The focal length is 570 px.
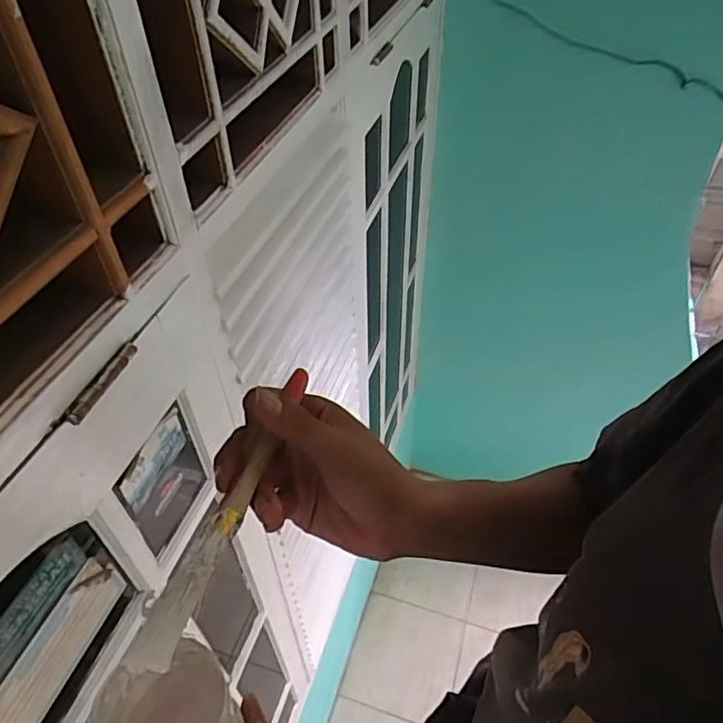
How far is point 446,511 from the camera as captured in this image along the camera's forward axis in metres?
0.368

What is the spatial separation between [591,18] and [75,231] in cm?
88.3

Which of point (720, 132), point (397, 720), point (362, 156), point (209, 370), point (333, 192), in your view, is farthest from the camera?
point (397, 720)

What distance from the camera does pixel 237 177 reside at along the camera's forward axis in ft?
2.013

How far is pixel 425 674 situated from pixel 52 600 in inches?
75.41

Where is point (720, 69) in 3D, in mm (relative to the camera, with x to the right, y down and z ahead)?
(718, -585, 1140)

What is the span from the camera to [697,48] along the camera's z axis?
3.554ft

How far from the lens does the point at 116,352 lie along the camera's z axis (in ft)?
1.583

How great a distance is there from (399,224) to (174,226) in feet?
3.006

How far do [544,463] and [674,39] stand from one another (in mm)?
2092

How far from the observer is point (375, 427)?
164.2cm

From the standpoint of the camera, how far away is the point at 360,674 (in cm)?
203.9

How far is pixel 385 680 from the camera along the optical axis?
6.720ft

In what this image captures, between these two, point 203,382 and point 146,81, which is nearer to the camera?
point 146,81

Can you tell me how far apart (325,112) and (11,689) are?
2.443ft

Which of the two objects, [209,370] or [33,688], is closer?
[33,688]

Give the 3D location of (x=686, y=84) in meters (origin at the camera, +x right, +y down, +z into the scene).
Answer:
(0.653, -0.557, 1.142)

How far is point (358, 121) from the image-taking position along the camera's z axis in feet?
3.020

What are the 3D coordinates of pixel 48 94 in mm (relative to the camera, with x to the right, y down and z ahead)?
(-200, -170, 362)

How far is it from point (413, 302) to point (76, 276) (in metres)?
1.359

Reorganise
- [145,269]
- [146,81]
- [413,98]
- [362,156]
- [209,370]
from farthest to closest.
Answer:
1. [413,98]
2. [362,156]
3. [209,370]
4. [145,269]
5. [146,81]

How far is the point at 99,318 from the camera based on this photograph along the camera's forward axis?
46.1 cm
